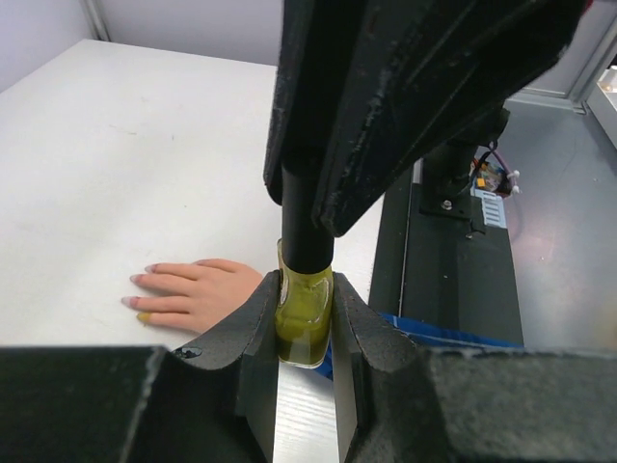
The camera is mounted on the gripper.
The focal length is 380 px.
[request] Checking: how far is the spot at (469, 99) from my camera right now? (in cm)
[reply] The spot at (469, 99) sits about 10.0 centimeters away.
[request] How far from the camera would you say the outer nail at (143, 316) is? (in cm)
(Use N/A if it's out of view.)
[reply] Estimated at 39.4 centimeters.
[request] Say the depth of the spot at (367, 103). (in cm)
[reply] It's roughly 7.8 centimeters from the lens.
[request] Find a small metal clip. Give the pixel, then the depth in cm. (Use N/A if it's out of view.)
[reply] N/A
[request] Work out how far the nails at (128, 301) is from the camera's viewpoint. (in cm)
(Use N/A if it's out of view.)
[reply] I'd say 40.9 centimeters.
